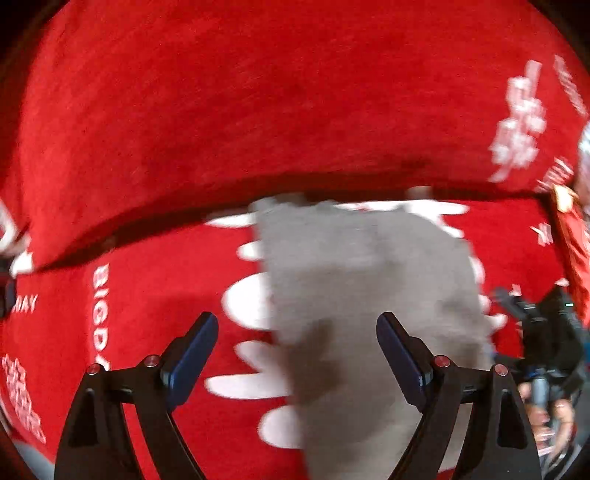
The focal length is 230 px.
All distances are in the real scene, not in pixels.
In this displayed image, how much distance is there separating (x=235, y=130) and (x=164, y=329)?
211 millimetres

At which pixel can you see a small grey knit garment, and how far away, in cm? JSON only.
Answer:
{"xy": [372, 295], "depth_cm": 23.0}

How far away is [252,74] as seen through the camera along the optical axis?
0.111 m

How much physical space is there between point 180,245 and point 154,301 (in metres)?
0.074

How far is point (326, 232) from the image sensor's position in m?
0.256

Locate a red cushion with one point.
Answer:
(573,244)

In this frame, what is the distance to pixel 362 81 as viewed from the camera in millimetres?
122

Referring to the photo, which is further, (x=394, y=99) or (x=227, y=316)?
(x=227, y=316)

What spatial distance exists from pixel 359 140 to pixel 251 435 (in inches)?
11.50

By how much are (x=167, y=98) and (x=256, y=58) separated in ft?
0.212

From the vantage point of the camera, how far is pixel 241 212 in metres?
0.268

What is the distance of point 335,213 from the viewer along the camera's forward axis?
26.5 centimetres

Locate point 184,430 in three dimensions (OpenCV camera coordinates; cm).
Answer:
(-12.1, 19.5, 16.5)

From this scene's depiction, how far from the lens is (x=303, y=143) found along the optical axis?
16.3cm

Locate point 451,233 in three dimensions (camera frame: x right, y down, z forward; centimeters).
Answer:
(22.8, -2.4, 27.8)

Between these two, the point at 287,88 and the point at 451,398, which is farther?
the point at 287,88

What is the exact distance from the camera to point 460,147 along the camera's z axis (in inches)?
6.85

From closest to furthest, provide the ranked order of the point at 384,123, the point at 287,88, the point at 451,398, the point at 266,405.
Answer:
the point at 451,398 < the point at 287,88 < the point at 384,123 < the point at 266,405

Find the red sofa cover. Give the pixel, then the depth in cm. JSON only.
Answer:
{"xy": [258, 110], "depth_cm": 13.4}

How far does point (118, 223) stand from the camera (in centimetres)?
19.4
